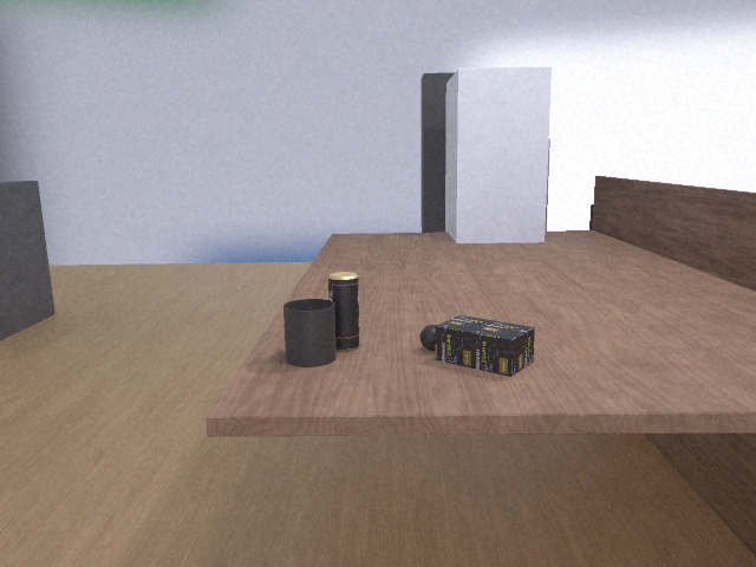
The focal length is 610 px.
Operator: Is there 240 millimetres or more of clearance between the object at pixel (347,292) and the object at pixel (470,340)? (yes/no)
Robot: no
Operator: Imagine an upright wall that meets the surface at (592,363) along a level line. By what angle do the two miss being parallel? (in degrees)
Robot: approx. 90°
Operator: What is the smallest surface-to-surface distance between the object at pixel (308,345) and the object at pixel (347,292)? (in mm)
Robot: approx. 11 millimetres
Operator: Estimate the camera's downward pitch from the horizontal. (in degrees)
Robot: approx. 12°
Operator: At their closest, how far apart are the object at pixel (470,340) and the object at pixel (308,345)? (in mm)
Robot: approx. 167 millimetres
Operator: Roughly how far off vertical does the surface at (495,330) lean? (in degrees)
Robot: approx. 89°
